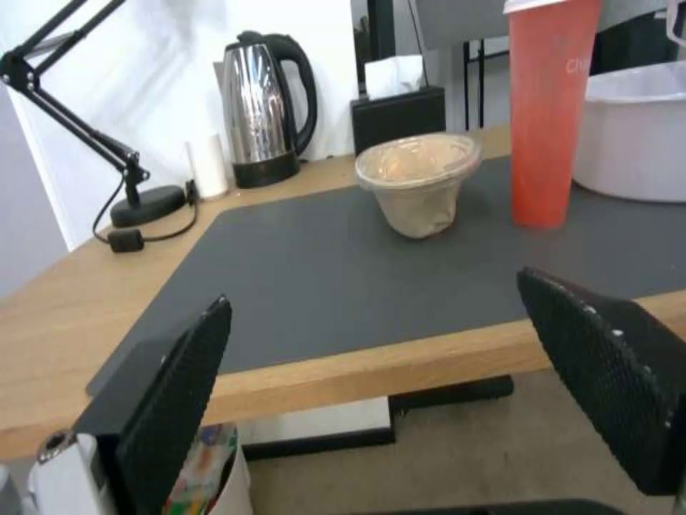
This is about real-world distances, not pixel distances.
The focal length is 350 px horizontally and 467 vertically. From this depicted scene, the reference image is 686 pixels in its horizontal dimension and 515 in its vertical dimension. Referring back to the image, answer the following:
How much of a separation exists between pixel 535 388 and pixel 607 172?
1181mm

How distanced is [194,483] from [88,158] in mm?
697

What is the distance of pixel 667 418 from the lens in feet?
0.221

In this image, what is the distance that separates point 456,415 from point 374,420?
31.8 cm

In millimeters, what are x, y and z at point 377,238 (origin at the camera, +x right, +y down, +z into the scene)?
(40, -26, 455)

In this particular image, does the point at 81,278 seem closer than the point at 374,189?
No

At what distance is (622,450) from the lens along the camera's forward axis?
0.261 ft

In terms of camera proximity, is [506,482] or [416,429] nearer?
[506,482]

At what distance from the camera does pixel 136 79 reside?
0.861 m

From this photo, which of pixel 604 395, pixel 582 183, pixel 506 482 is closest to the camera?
pixel 604 395

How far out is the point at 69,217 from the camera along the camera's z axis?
0.975 meters

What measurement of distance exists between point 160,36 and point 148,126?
17.2 centimetres

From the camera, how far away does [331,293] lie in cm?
36.6

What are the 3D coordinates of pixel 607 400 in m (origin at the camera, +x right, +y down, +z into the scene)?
(0.061, 0.023, 0.083)

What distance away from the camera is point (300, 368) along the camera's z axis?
28.6 cm

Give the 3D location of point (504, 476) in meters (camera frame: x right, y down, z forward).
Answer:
(0.511, 0.511, 1.146)

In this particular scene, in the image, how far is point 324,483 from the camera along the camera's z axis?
121.6 cm

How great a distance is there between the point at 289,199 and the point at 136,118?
525mm

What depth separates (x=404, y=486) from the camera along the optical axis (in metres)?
1.170

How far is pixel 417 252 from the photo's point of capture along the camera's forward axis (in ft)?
1.324

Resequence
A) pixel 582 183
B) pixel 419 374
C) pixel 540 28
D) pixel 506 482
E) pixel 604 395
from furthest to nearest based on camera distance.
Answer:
pixel 506 482
pixel 582 183
pixel 540 28
pixel 419 374
pixel 604 395

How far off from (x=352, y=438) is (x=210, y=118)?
0.957 metres

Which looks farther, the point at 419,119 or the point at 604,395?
the point at 419,119
